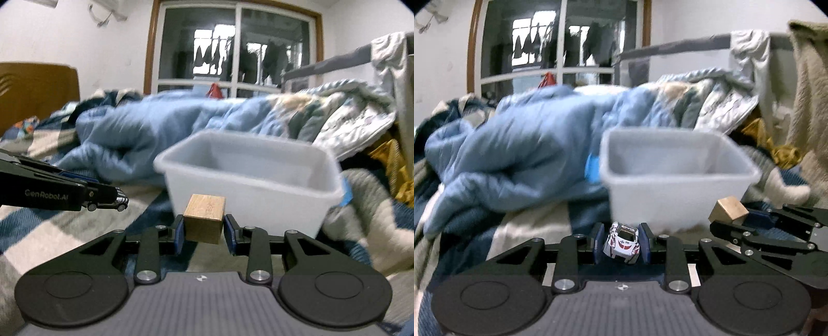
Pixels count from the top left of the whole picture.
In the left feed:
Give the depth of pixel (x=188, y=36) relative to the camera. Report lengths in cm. 208.1 cm.
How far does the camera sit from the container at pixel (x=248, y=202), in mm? 240 mm.
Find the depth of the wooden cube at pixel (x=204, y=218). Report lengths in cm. 12.4 cm.
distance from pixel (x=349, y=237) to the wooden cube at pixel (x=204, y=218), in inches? 9.4 in.
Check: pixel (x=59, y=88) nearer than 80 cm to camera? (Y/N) N.
